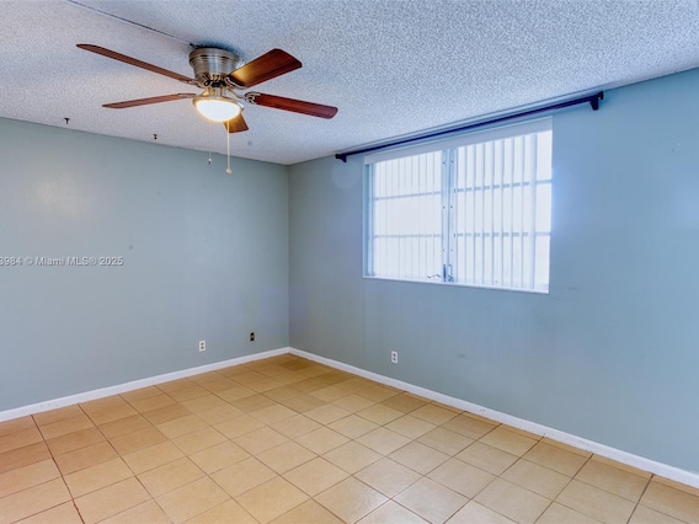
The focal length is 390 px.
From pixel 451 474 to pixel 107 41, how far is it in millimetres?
3105

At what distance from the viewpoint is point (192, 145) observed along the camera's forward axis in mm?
4164

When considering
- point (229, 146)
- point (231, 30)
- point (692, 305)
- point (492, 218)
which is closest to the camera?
point (231, 30)

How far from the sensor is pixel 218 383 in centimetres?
416

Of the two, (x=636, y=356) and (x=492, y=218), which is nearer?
(x=636, y=356)

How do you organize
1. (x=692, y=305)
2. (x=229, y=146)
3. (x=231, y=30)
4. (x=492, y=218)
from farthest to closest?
(x=229, y=146) > (x=492, y=218) > (x=692, y=305) > (x=231, y=30)

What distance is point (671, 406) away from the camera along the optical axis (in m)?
2.38

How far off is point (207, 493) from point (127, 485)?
1.70ft

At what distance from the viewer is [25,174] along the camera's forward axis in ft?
11.1

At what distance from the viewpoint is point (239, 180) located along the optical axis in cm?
475

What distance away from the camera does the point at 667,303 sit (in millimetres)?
2378

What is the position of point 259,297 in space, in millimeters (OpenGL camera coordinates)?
(-1127, -437, -4964)

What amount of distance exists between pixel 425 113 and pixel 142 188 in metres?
2.86

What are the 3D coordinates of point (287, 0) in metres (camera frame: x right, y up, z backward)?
(-0.26, 1.09, -1.65)

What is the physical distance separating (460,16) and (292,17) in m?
0.76

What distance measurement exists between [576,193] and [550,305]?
32.4 inches

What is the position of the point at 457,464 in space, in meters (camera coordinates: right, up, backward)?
(0.71, -1.33, -2.58)

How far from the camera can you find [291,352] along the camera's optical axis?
5252 mm

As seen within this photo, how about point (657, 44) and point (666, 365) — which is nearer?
point (657, 44)

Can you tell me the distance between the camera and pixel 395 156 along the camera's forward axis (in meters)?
3.92

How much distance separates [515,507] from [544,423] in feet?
3.17

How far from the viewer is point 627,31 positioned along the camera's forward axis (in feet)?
6.06
